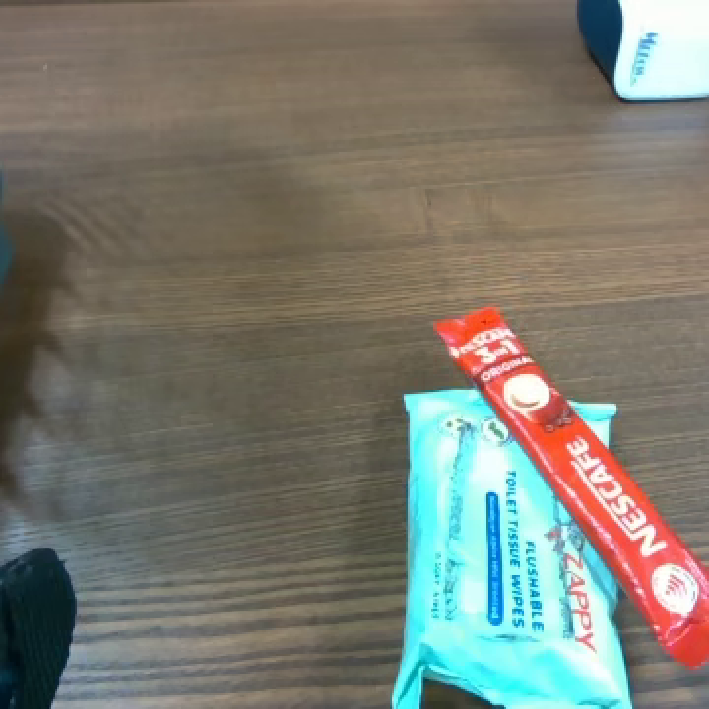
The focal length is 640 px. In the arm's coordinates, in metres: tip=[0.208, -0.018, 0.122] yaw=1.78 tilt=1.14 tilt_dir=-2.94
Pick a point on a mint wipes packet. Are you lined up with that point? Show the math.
Mint wipes packet: pixel (513, 639)
Going straight down, the gripper lands: below the image
Error right in the image ~ 0.036 m
Error up in the image ~ 0.021 m
Image right, in the arm's axes = (cos(yaw), sin(yaw)) = (cos(1.78), sin(1.78)) = (-0.208, 0.978)
Image up, in the arm's axes = (-sin(yaw), cos(yaw)) = (-0.978, -0.208)
Move = error right * image right + error up * image up = 0.036 * (-0.208, 0.978) + 0.021 * (-0.978, -0.208) = (-0.028, 0.031) m
Target = tip + move = (0.208, -0.018) + (-0.028, 0.031) = (0.180, 0.013) m
Distance to move = sqrt((-0.028)**2 + 0.031**2) = 0.042 m
Lined up (within 0.02 m)? 0.042 >= 0.02, so no
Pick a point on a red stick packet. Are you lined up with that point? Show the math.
Red stick packet: pixel (670, 583)
Going straight down, the gripper lands: below the image
Error right in the image ~ 0.088 m
Error up in the image ~ 0.038 m
Image right, in the arm's axes = (cos(yaw), sin(yaw)) = (cos(1.78), sin(1.78)) = (-0.208, 0.978)
Image up, in the arm's axes = (-sin(yaw), cos(yaw)) = (-0.978, -0.208)
Move = error right * image right + error up * image up = 0.088 * (-0.208, 0.978) + 0.038 * (-0.978, -0.208) = (-0.055, 0.078) m
Target = tip + move = (0.208, -0.018) + (-0.055, 0.078) = (0.153, 0.060) m
Distance to move = sqrt((-0.055)**2 + 0.078**2) = 0.095 m
Lined up (within 0.02 m)? 0.095 >= 0.02, so no
